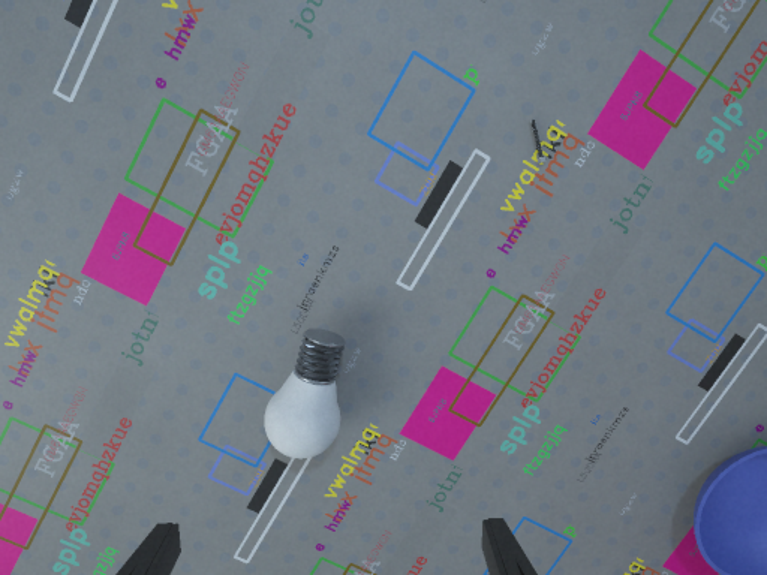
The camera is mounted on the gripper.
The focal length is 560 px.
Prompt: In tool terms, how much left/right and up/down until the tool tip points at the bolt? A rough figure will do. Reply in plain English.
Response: Aligning the claw with the bolt in the end effector's frame takes 11 cm to the right and 10 cm up.

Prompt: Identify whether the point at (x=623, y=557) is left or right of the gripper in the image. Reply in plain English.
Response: In the photo, the point at (x=623, y=557) is found to the right of the gripper.

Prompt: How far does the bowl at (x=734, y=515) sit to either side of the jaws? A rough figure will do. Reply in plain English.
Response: To line the gripper up with the bowl, it needs to move 27 cm to the right.

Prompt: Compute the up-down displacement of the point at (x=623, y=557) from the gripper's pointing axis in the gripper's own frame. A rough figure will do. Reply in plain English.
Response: In the wrist camera image, the vertical offset of the point at (x=623, y=557) from the gripper's pointing line is 19 cm down.

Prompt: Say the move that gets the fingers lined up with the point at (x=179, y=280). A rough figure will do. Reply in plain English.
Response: Depth aside, aligning with the point at (x=179, y=280) needs a move of 11 cm to the left and 2 cm up.

